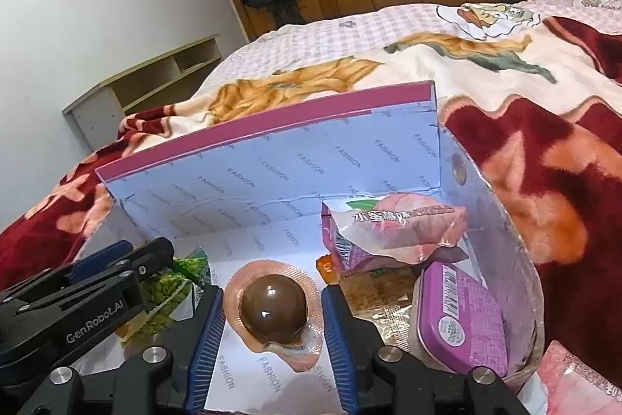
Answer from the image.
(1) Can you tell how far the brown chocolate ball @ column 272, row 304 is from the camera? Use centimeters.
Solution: 10.9 centimeters
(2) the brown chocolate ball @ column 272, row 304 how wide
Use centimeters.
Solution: 2.4 centimeters
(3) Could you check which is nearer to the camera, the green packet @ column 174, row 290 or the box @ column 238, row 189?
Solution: the green packet
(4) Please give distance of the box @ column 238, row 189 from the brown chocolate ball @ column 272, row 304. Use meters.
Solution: 0.148 meters
